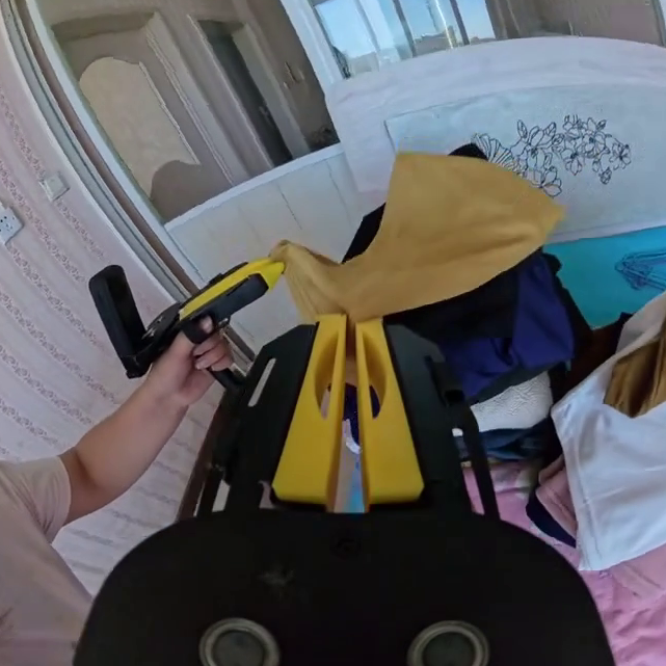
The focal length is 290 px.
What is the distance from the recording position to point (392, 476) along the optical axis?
63 millimetres

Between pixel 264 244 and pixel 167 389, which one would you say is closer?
pixel 167 389

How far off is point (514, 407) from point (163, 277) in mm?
1496

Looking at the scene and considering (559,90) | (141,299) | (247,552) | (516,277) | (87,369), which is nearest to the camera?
(247,552)

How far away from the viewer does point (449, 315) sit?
27.0cm

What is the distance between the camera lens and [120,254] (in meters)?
1.089

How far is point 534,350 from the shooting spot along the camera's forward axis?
24.3 centimetres

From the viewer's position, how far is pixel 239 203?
890 millimetres

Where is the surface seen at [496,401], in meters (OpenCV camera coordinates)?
(0.219, 0.095, 0.351)

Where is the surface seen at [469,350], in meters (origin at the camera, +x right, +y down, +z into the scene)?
(0.135, 0.019, 0.270)

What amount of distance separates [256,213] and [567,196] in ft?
3.012

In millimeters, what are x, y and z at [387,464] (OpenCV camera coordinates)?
(13, 32, 65)

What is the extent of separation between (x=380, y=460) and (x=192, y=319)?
0.252 meters

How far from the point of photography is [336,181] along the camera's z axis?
0.727 metres

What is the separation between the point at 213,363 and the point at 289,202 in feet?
2.221

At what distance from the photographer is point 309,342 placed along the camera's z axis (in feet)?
0.332

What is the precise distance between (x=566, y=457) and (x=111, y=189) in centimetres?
155.7

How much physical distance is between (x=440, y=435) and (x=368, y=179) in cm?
69.1

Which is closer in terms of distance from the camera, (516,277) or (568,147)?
(516,277)

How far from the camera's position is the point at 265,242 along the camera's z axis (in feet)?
3.275

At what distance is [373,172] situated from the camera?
62.0 centimetres

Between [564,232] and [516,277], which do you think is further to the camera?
[564,232]

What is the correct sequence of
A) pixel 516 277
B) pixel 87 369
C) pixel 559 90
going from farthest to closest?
pixel 87 369, pixel 559 90, pixel 516 277
